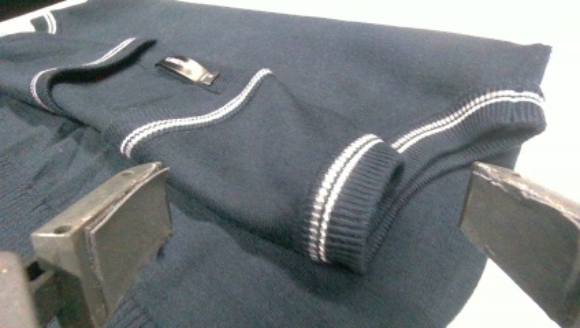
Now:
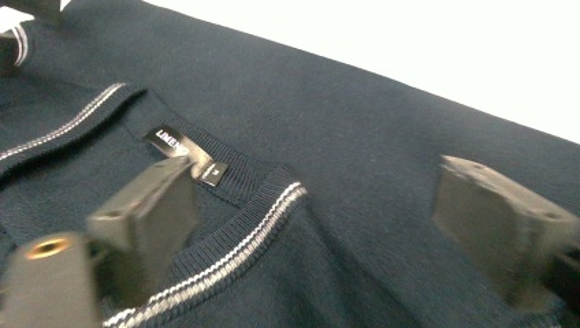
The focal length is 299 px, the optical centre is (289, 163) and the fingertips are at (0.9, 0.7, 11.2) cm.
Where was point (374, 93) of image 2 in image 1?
[322, 30]
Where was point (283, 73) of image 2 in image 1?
[258, 27]
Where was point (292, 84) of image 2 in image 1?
[264, 32]
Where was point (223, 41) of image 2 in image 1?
[212, 14]
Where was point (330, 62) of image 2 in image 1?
[291, 16]
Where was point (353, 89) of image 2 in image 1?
[307, 29]
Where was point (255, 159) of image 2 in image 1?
[238, 69]
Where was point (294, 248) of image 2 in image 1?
[266, 101]
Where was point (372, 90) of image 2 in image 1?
[321, 29]
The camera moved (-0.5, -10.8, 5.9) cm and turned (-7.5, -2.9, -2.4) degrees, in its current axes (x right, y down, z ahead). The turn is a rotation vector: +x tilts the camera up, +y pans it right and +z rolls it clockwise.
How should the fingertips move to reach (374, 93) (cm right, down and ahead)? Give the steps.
In image 1: (322, 30)
Lens distortion: small
Without the rotation = (322, 30) rotated by (7.5, 2.9, 2.4) degrees = (347, -19)
Shift in y = -19 − 93 = -112 px
Pixels from centre = -19 − 163 = -182 px
Depth = (focal length × move down − pixels from centre × move ahead) ÷ shift = (299 × (-10.8) − (-182) × 5.9) ÷ (-112) = (-3229.2 − (-1073.8)) ÷ (-112) = -2155.4 ÷ (-112) = 19.2 cm
Right of the camera = (x − centre x) × depth ÷ focal length = (374 − 289) × 19.2 ÷ 299 = 5.5 cm
Down from the camera = (y − centre y) × depth ÷ focal length = (93 − 163) × 19.2 ÷ 299 = -4.5 cm
From the fingertips = (right, down, depth) − fingertips = (5.5, -4.5, 19.2) − (0.9, 0.7, 11.2) = (4.6, -5.2, 8.0) cm
Between the fingers? no
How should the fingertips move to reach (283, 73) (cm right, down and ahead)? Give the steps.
In image 1: (258, 27)
Lens distortion: small
Without the rotation = (258, 27) rotated by (7.5, 2.9, 2.4) degrees = (279, -24)
Shift in y = -24 − 73 = -97 px
Pixels from centre = -24 − 163 = -187 px
Depth = (focal length × move down − pixels from centre × move ahead) ÷ shift = (299 × (-10.8) − (-187) × 5.9) ÷ (-97) = (-3229.2 − (-1103.3)) ÷ (-97) = -2125.9 ÷ (-97) = 21.9 cm
Right of the camera = (x − centre x) × depth ÷ focal length = (283 − 289) × 21.9 ÷ 299 = -0.4 cm
Down from the camera = (y − centre y) × depth ÷ focal length = (73 − 163) × 21.9 ÷ 299 = -6.6 cm
From the fingertips = (right, down, depth) − fingertips = (-0.4, -6.6, 21.9) − (0.9, 0.7, 11.2) = (-1.3, -7.3, 10.7) cm
Between the fingers? no
